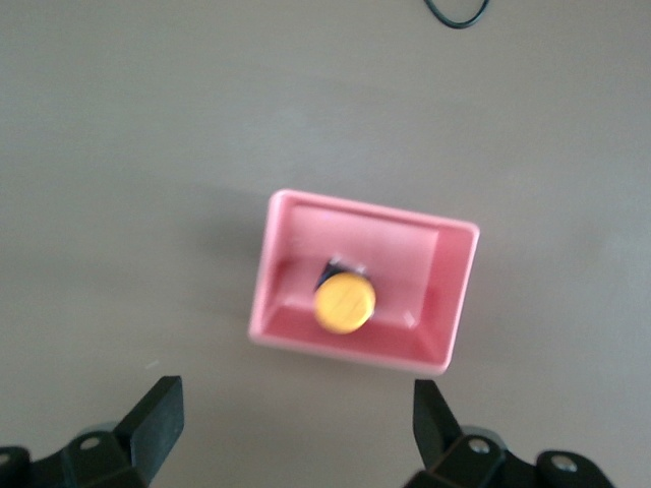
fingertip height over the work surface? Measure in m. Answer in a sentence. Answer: The drop is 0.184 metres.
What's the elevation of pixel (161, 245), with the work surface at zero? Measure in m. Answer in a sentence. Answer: It's 0.000 metres up.
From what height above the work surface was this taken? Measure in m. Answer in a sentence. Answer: It's 0.339 metres up.
